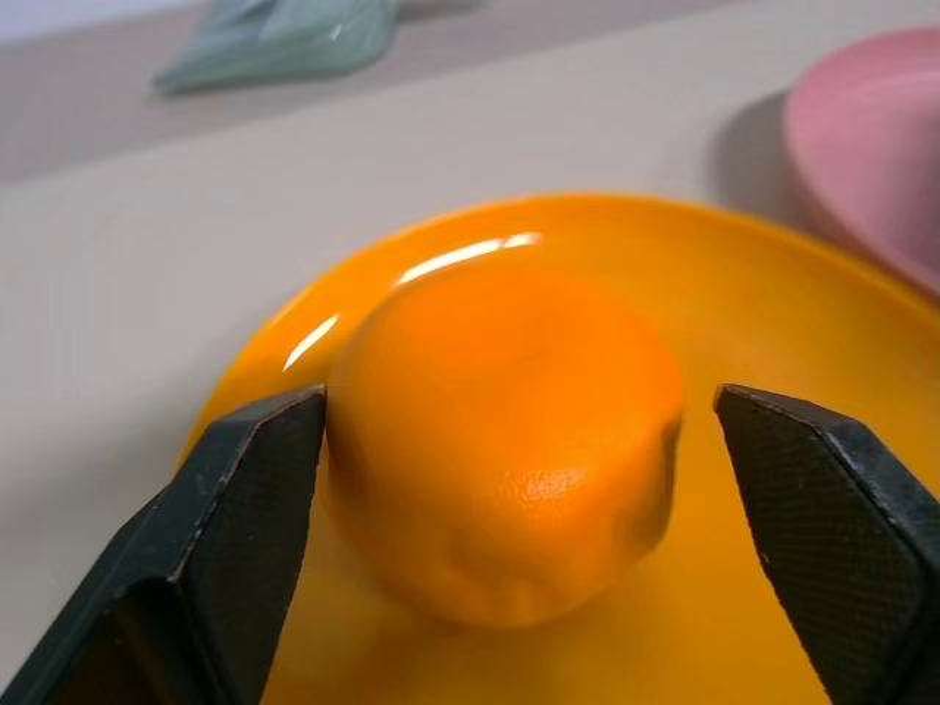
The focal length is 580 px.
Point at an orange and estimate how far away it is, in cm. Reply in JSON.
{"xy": [507, 441], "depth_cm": 8.3}
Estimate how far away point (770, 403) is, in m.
0.085
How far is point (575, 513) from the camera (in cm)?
8.4
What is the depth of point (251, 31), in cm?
32.4
